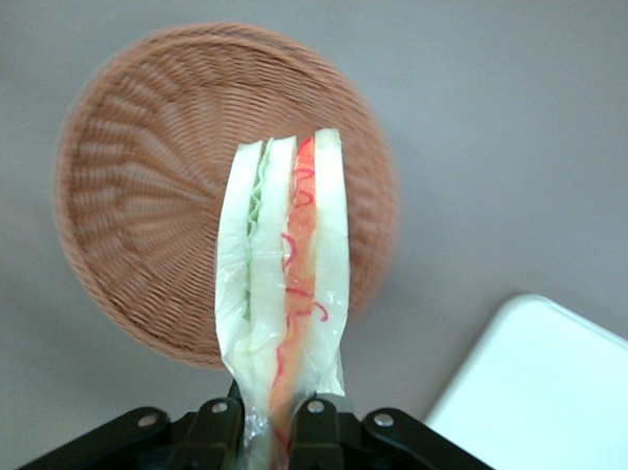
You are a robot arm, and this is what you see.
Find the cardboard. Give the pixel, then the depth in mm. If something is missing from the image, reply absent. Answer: absent
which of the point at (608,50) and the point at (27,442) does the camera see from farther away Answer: point at (27,442)
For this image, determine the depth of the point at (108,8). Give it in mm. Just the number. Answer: 366
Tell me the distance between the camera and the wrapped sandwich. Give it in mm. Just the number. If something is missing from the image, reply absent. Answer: 138
